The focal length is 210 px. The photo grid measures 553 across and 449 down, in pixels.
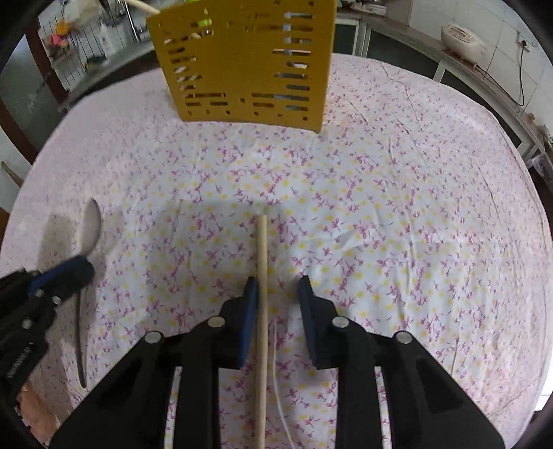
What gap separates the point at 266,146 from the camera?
0.171 meters

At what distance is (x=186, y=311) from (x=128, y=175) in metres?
0.144

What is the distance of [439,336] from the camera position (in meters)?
0.100

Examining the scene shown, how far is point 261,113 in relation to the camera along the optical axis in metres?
0.175

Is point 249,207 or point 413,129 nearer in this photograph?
point 249,207

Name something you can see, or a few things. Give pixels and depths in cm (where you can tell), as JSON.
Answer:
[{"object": "wooden chopstick", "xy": [262, 311], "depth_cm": 11.7}, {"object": "floral tablecloth", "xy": [396, 215], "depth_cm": 14.0}, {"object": "white rice cooker", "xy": [462, 38]}, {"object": "yellow slotted utensil holder", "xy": [241, 61], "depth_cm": 12.9}]

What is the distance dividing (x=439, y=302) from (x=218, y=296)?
0.151m

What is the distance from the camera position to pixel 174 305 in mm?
119

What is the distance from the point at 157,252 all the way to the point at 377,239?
154mm

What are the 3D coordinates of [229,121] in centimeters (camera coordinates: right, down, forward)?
(-4.8, -10.5, 19.0)

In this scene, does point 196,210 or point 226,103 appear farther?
point 226,103

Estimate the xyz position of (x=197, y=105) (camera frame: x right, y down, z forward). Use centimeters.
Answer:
(-7.9, -12.1, 17.6)

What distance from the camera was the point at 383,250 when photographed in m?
0.130

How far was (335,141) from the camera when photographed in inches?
6.80

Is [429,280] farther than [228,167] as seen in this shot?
No

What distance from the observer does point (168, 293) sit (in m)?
0.122

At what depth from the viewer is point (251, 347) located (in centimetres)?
10.9

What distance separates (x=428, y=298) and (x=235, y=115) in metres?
0.223
